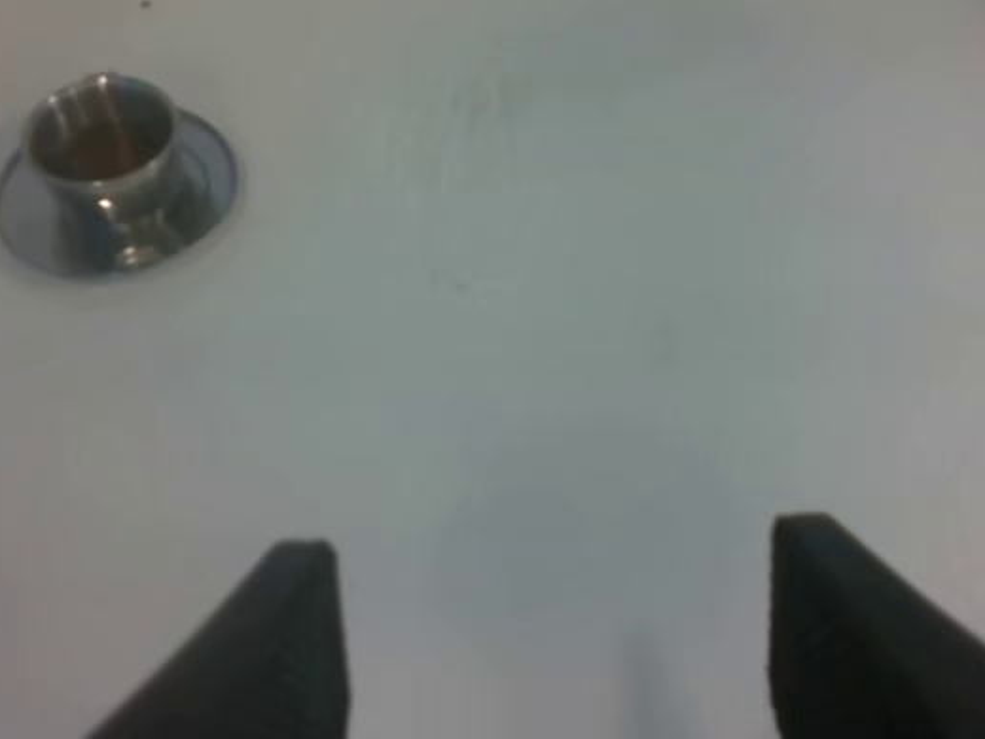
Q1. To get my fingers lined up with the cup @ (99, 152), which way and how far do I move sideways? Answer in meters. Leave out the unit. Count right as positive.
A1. -0.158

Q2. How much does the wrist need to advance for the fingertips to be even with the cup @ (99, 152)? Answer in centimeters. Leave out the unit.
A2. 33.4

